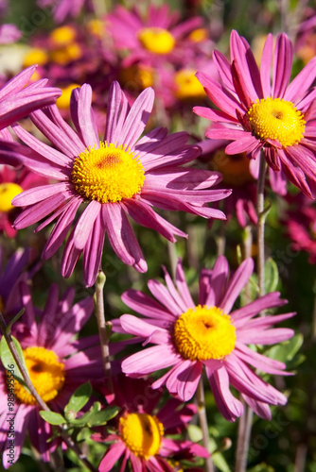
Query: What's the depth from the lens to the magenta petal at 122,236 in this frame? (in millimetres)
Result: approx. 210 millimetres
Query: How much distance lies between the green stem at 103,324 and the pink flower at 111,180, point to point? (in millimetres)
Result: approx. 40 millimetres
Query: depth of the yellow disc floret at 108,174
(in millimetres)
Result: approx. 217 millimetres
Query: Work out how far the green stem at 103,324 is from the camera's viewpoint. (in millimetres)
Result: approx. 219 millimetres
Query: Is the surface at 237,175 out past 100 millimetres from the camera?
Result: yes
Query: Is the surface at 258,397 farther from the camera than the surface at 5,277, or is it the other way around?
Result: the surface at 5,277
